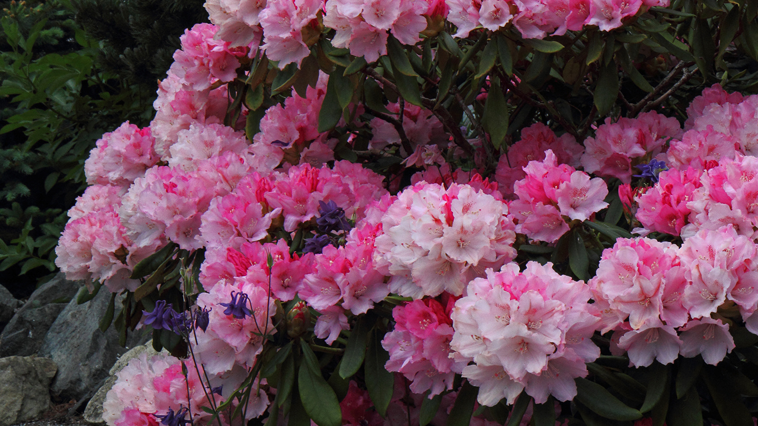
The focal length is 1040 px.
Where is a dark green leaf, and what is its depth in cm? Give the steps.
Pixel: (378, 377)
Edge pixels: (373, 341), (383, 416)
Size in the image = √((383 − 373)² + (416 − 341)²) = 76 px
Actual size ≈ 7.5 cm
Depth = focal length × actual size / size in the image = 1040 × 7.5 / 76 = 102.6 cm
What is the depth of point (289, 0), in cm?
119.0
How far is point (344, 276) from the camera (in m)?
1.020
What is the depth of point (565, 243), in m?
1.087
